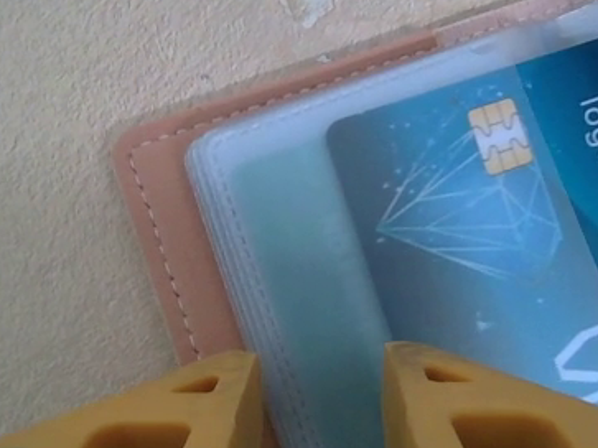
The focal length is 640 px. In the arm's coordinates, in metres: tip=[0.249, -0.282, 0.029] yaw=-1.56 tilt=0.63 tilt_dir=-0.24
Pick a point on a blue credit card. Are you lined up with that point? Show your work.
Blue credit card: at (516, 228)
Spot straight below the gripper: (313, 369)
Error right in the image ≈ 0.032 m
Error up in the image ≈ 0.022 m
Image right, in the arm's axes = (cos(yaw), sin(yaw)) = (cos(-1.56), sin(-1.56)) = (0.011, -1.000)
Image up, in the arm's axes = (-sin(yaw), cos(yaw)) = (1.000, 0.011)
Move = error right × image right + error up × image up = 0.032 × (0.011, -1.000) + 0.022 × (1.000, 0.011) = (0.022, -0.032) m
Goal = tip + move = (0.249, -0.282) + (0.022, -0.032) = (0.271, -0.314) m
Length of the move = √(0.022² + (-0.032)²) = 0.039 m
Lined up (within 0.02 m)? 0.039 ≥ 0.02, so no
